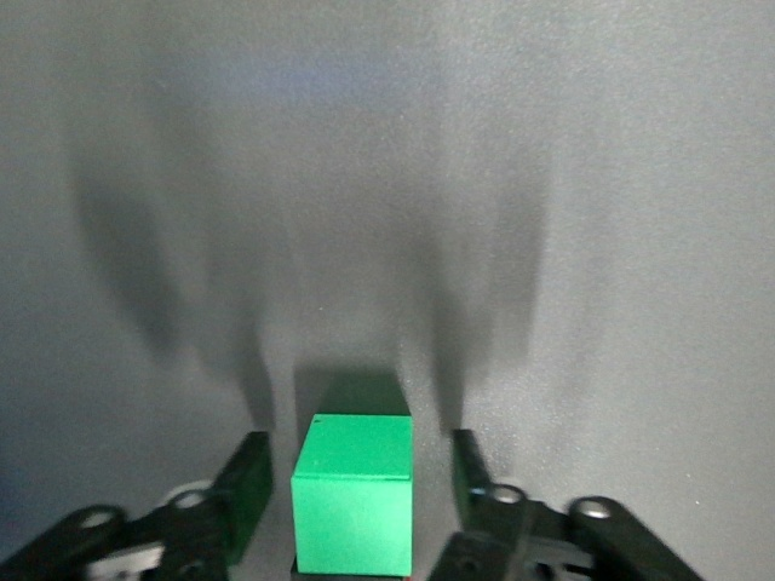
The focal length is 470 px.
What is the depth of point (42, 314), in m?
0.16
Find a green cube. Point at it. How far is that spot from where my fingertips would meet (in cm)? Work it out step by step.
Where the fingertips would meet: at (361, 473), depth ≈ 16.4 cm
Green cube: at (351, 483), depth ≈ 13.1 cm
Forward = object depth - fingertip depth = 13.1 - 16.4 = -3.3 cm
Right of the fingertips ≈ -0.1 cm
Down from the fingertips ≈ -1.0 cm
Straight-line distance = √(forward² + right² + down²) = √((-3.3)² + (-0.1)² + (-1.0)²) = 3.4 cm
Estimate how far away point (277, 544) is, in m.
0.18
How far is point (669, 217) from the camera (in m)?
0.14
